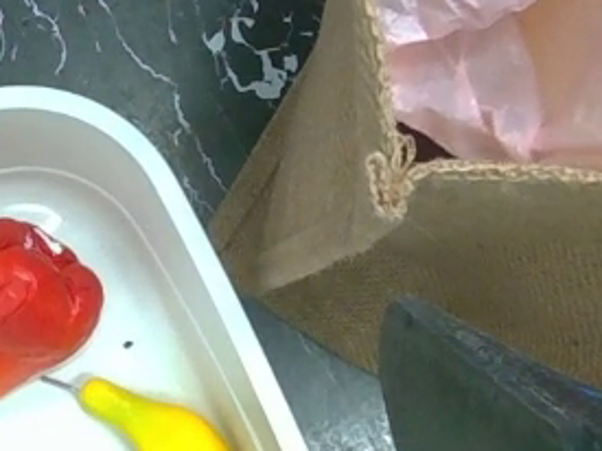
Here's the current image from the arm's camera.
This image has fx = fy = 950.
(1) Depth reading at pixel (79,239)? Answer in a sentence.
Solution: Along the camera's viewing axis, pixel (79,239) is 396 millimeters out.
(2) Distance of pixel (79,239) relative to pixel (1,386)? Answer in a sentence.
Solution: Pixel (1,386) and pixel (79,239) are 71 millimeters apart.
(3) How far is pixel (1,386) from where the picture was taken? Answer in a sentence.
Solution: The picture puts pixel (1,386) at a depth of 362 millimeters.
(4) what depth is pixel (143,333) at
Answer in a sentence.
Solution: The camera's distance to pixel (143,333) comes out to 401 millimeters.
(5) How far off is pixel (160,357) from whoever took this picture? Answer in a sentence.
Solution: From the lens, pixel (160,357) is about 400 millimeters away.
